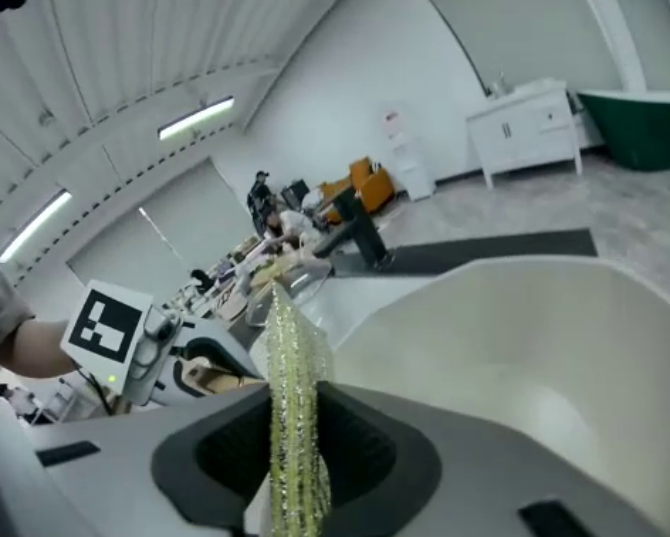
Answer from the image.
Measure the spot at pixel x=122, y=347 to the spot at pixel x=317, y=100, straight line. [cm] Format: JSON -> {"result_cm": 389}
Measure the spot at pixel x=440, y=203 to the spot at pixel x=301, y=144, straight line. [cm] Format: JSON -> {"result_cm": 272}
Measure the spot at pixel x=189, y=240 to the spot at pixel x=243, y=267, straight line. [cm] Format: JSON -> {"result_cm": 129}
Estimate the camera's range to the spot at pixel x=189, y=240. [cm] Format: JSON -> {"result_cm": 379}
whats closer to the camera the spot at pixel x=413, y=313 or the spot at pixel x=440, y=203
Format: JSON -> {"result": "spot at pixel x=413, y=313"}
